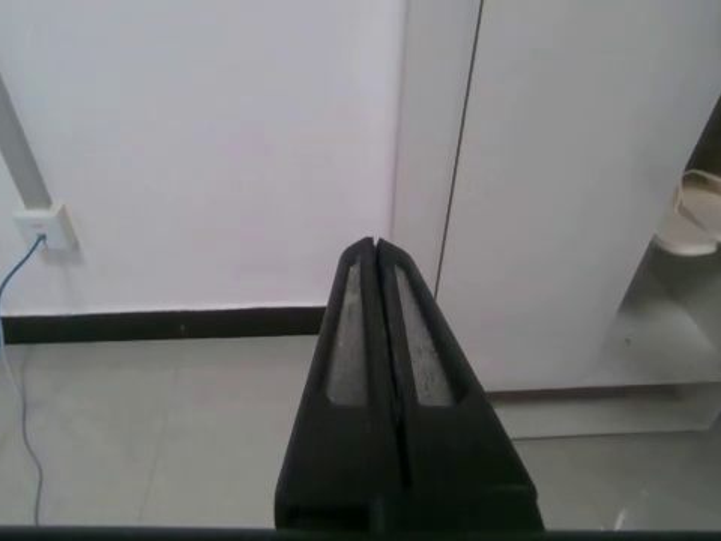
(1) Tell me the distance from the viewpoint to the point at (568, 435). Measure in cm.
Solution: Approximately 84.4 cm.
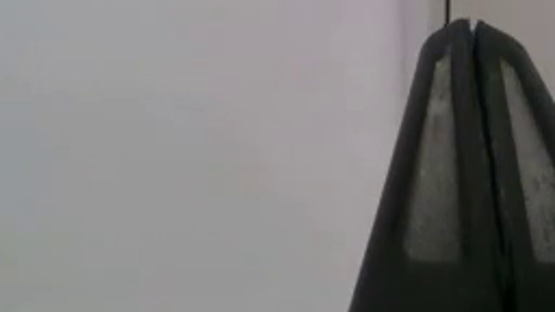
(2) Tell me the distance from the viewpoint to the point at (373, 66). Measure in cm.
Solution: Approximately 72.1 cm.
